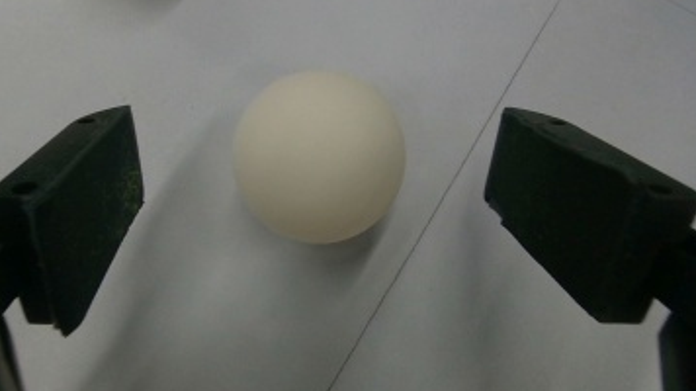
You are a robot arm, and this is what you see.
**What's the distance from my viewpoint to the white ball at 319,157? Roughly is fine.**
Its depth is about 3 in.

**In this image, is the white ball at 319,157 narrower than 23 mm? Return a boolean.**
false

